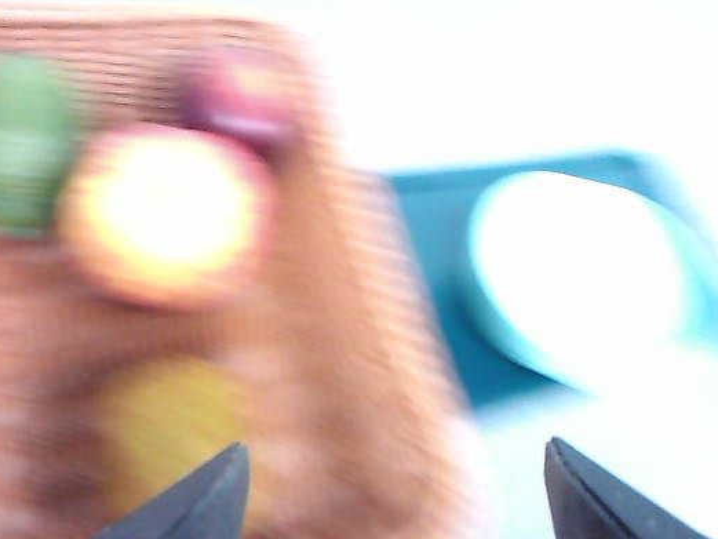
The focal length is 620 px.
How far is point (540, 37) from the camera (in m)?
0.49
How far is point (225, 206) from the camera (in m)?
0.25
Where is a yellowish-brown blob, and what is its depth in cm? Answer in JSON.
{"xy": [170, 418], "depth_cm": 22.5}
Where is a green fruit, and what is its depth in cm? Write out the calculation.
Pixel: (10, 142)
Opposite edges: (0, 233), (36, 57)
Apparent size = sqrt((36 - 0)^2 + (233 - 57)^2) = 180 px
Physical size ≈ 7.5 cm
Depth = focal length * physical size / apparent size = 620 * 7.5 / 180 = 25.8 cm
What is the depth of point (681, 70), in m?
0.53
